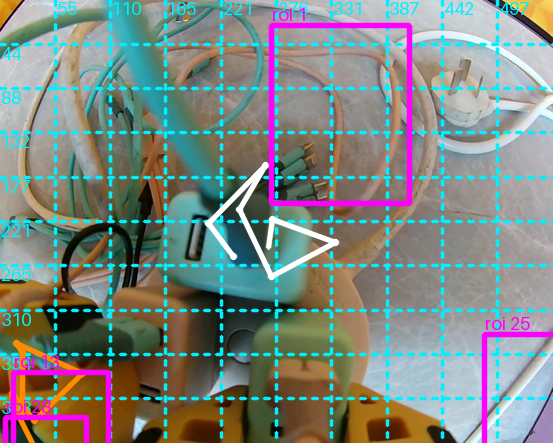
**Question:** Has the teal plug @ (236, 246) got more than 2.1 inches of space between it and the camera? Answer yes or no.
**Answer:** Yes

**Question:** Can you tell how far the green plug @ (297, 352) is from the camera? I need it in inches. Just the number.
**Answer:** 2.7

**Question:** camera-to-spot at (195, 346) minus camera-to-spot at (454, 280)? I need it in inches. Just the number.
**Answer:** -2.5

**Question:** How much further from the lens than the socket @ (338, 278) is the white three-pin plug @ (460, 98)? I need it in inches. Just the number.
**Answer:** 1.2

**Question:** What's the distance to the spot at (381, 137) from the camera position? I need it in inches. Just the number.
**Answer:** 6.2

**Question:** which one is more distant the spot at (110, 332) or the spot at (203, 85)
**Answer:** spot at (203, 85)

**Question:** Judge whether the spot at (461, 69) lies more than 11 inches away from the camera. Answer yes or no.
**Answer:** No

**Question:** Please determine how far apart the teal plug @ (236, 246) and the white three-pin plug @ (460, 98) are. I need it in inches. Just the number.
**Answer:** 5.6

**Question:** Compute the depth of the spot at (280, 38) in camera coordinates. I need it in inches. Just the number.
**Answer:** 6.8

